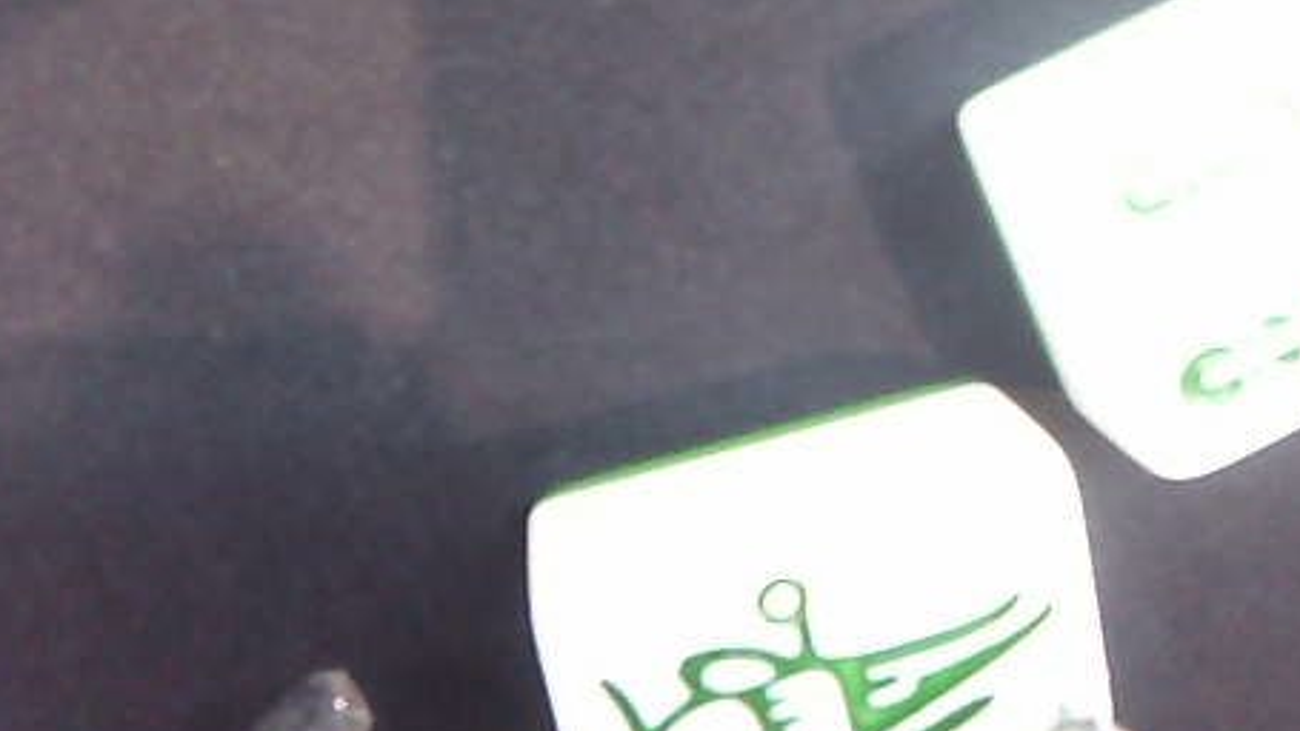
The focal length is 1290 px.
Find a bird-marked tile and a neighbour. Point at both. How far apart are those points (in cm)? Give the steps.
Bird-marked tile: pixel (818, 678), depth ≈ 10.2 cm
Neighbour: pixel (1287, 178), depth ≈ 10.2 cm
Difference across the image ≈ 5.4 cm
Depth difference = 10.2 - 10.2 = 0.0 cm
Straight-line distance = √(difference across the image² + depth difference²) = √(5.4² + 0.0²) = 5.4 cm
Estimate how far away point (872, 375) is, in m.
0.121
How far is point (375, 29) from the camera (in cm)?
10.5
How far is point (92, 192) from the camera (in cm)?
10.2
